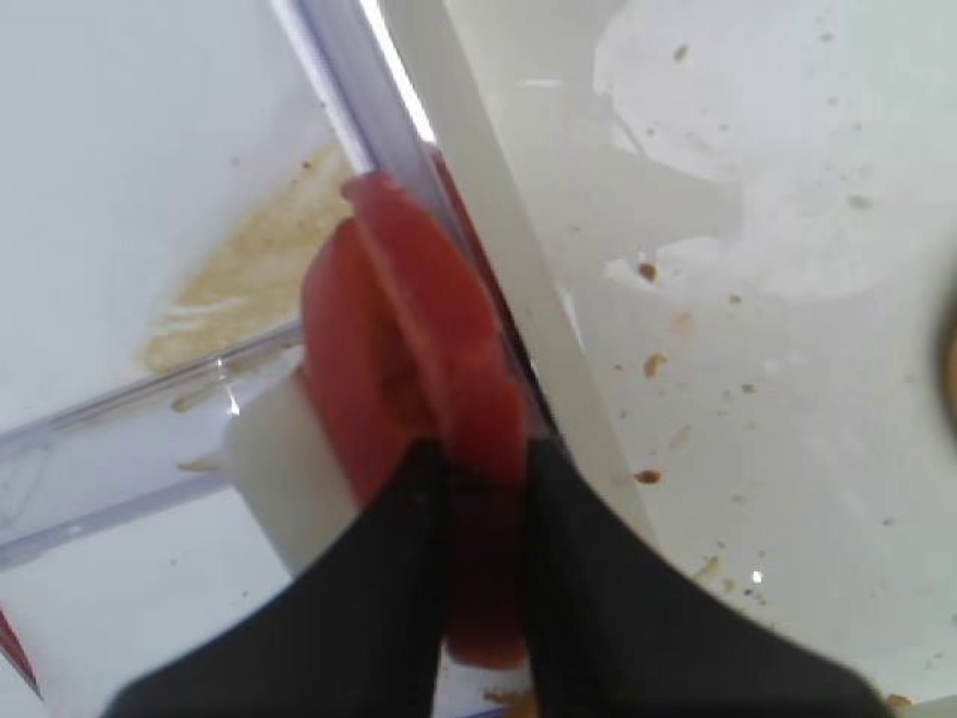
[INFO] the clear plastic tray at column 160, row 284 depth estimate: 176 millimeters.
